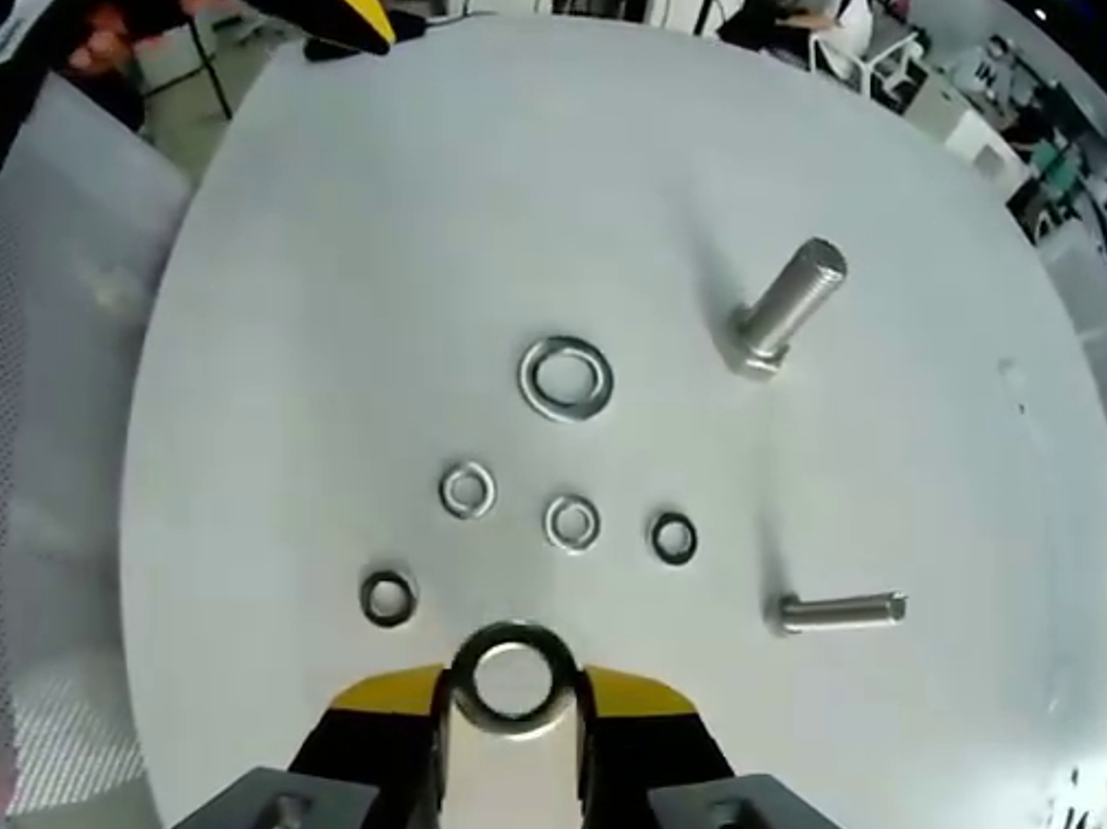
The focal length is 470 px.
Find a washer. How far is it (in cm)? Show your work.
Pixel: (553, 347)
Endpoints: (520, 379), (612, 379)
Apparent size = 612 - 520 = 92 px
Real size ~ 3.6 cm
Distance = focal length * real size / apparent size = 470 * 3.6 / 92 = 18.4 cm
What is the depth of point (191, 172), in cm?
22.1
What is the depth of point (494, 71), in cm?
25.5
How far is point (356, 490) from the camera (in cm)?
15.9
